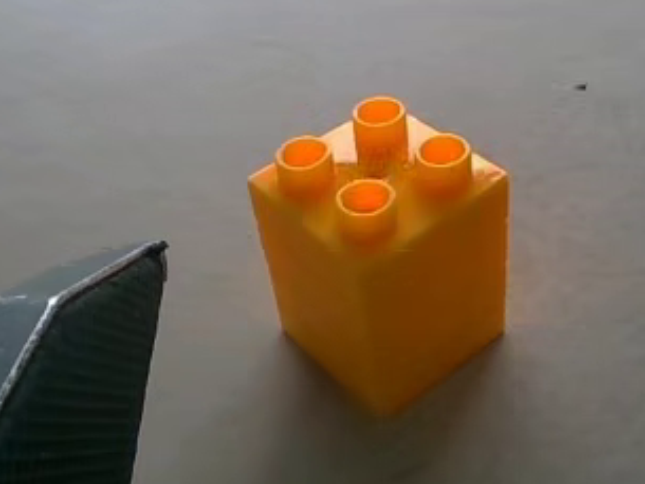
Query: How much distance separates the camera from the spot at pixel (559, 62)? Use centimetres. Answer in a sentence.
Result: Seen from the camera, the spot at pixel (559, 62) lies at a depth of 23.5 centimetres.
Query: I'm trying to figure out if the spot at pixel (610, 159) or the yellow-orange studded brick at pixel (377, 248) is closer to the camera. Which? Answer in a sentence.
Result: Of the two, the spot at pixel (610, 159) and the yellow-orange studded brick at pixel (377, 248), the one nearest the camera is the yellow-orange studded brick at pixel (377, 248).
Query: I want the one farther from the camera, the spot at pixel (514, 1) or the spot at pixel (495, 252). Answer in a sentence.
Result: Comparing the spot at pixel (514, 1) with the spot at pixel (495, 252), the object at greater depth is the spot at pixel (514, 1).
